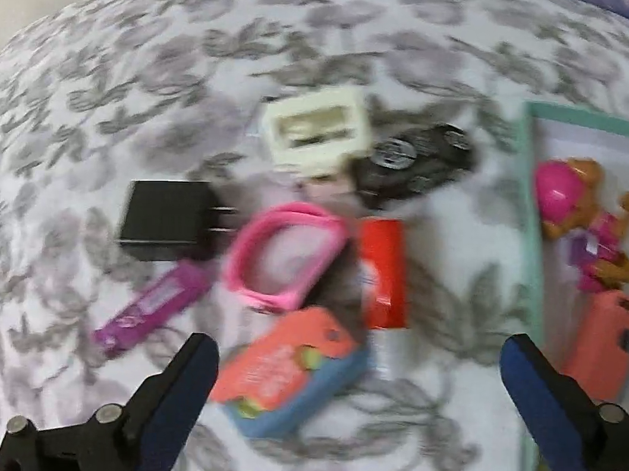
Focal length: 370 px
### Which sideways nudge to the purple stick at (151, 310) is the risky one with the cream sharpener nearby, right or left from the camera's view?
right

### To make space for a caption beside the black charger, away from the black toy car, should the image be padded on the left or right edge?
left

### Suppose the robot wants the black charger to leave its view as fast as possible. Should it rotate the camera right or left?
right

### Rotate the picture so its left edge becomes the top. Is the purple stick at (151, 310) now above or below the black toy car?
above

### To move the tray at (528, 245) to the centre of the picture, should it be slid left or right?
left

